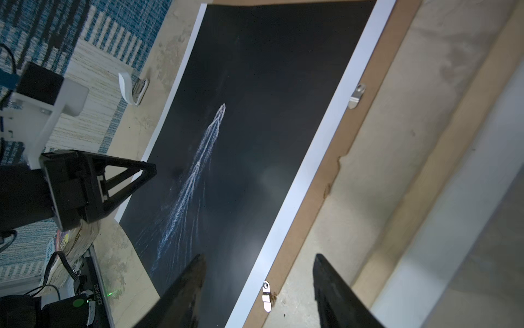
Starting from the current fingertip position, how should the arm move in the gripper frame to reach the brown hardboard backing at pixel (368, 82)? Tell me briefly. 3.9 inches to the right, 2.9 inches up and 4.4 inches forward, gripper frame.
